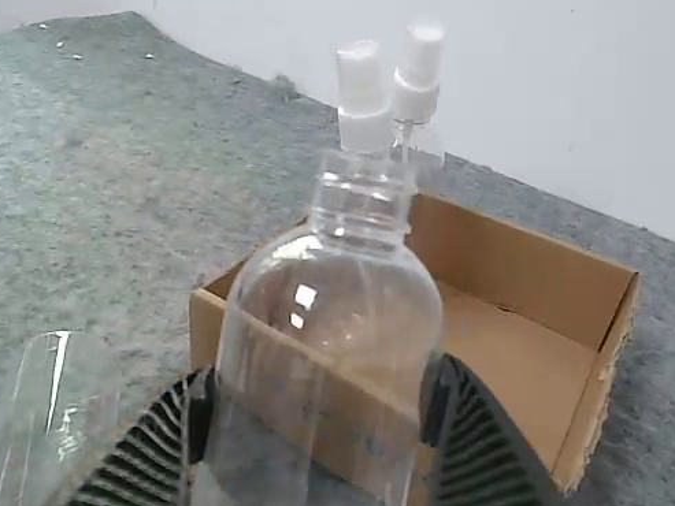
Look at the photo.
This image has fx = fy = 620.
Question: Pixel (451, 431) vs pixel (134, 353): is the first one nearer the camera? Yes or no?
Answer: Yes.

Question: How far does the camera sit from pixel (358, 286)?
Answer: 0.119 meters.

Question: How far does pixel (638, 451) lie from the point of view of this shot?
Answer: 0.281 meters from the camera.

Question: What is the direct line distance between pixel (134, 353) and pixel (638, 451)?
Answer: About 0.238 meters.

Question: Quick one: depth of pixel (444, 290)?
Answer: Looks like 0.362 meters.

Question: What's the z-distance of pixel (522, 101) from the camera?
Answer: I'd estimate 0.468 meters.

